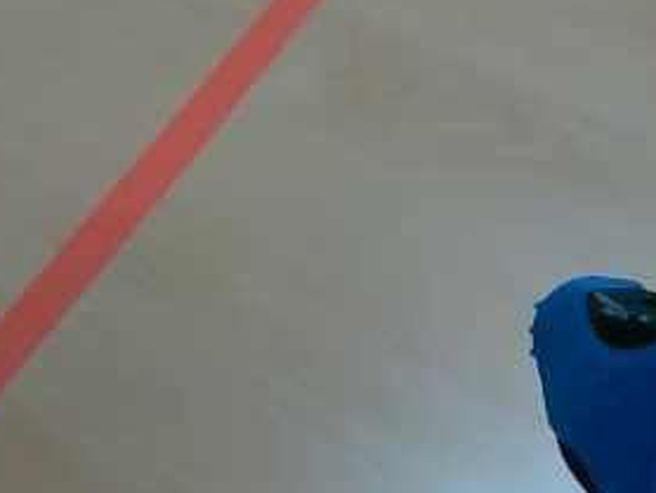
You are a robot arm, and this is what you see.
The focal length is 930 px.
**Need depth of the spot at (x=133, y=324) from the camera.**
About 35.6 centimetres.

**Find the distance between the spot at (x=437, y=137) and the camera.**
About 41.2 centimetres.

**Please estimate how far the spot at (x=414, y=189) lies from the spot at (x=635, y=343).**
About 30.3 centimetres.

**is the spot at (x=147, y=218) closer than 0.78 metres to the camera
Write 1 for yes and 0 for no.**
1

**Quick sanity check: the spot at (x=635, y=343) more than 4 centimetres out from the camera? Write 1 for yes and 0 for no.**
1

